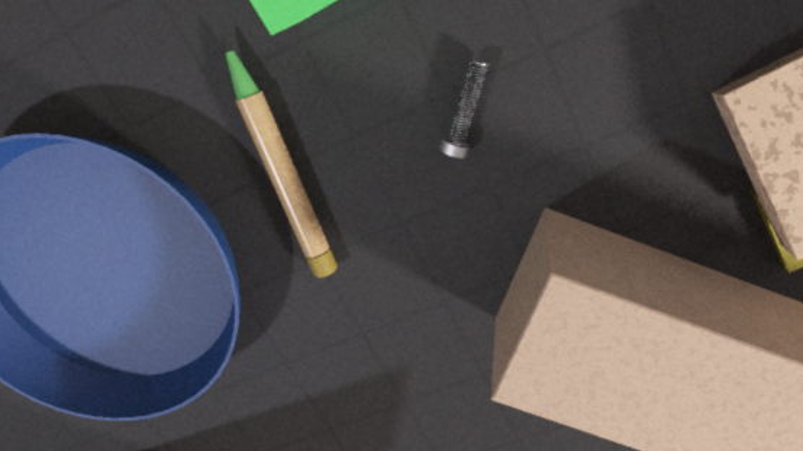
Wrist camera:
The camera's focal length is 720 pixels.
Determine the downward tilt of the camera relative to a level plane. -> 65°
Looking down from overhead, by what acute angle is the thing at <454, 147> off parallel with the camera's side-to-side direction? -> 76°
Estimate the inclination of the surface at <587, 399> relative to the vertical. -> 90°
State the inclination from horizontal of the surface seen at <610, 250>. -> 90°
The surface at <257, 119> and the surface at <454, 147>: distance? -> 0.085 m
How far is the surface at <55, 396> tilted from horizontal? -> 73°
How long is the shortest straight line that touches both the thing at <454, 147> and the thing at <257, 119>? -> 0.066 m
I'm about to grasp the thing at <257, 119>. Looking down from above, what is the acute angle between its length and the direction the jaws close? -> 73°
